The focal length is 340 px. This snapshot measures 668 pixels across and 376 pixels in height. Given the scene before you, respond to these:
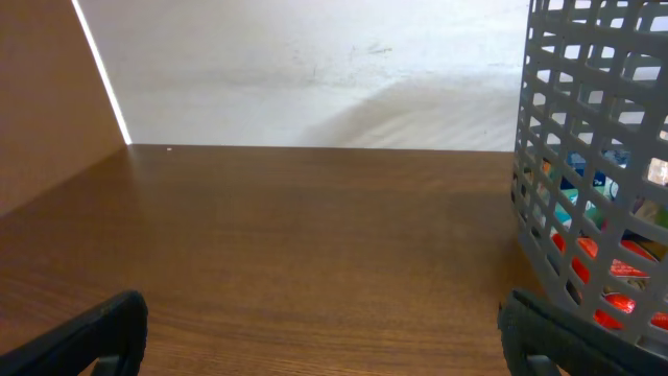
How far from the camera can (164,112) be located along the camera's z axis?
0.669 meters

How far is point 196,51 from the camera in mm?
600

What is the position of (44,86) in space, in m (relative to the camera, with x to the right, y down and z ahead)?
(-0.467, -0.164, 0.538)

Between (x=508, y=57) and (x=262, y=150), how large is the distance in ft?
1.464

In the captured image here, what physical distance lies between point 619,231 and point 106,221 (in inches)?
21.37

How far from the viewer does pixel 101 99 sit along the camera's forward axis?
645 millimetres

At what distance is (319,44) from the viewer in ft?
1.835

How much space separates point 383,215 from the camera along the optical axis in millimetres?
438

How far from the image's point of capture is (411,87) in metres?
0.567

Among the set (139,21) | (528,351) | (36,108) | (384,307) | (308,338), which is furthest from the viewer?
(139,21)

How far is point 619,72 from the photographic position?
185 mm

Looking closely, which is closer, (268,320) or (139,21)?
(268,320)

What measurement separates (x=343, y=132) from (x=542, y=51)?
37.8 cm

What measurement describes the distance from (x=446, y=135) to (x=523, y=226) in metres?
0.262

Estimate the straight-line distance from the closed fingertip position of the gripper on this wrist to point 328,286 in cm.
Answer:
24.8

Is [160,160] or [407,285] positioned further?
[160,160]

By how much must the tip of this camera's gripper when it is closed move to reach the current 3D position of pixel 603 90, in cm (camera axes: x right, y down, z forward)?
(16.1, -9.2, 10.5)

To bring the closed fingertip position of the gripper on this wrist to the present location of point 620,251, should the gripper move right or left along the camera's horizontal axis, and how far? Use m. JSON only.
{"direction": "right", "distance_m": 0.170}

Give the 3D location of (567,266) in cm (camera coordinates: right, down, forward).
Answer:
(18.2, 6.1, 26.4)

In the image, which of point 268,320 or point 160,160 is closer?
point 268,320

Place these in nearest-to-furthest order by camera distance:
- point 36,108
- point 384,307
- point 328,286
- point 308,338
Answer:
point 308,338 < point 384,307 < point 328,286 < point 36,108

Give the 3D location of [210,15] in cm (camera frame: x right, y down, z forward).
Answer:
(-21.1, -29.2, 56.7)

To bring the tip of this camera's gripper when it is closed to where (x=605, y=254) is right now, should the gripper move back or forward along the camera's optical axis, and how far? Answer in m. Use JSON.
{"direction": "forward", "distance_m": 0.113}

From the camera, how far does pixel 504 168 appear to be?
536 mm

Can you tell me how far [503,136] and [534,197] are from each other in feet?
0.935

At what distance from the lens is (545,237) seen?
31.2 centimetres

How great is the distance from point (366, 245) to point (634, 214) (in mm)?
243
